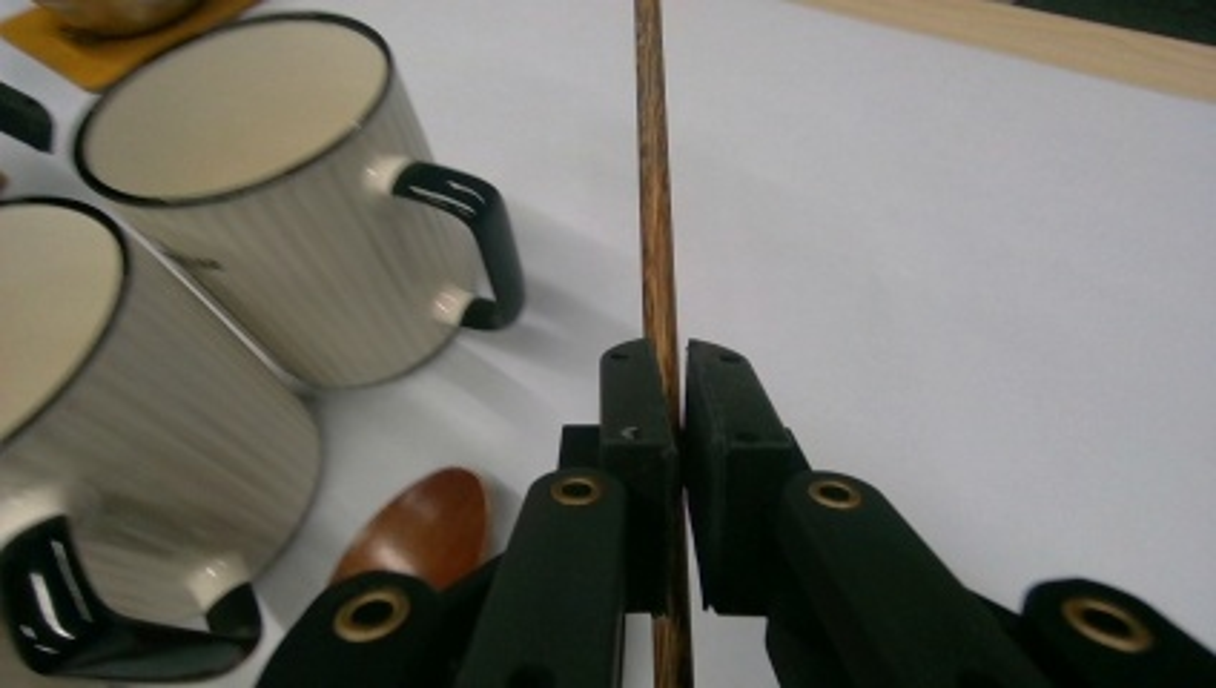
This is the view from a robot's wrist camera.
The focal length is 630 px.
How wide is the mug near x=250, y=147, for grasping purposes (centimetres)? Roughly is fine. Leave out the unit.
7
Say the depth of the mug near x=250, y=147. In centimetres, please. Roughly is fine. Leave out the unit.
22
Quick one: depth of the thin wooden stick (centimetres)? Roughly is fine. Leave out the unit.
9
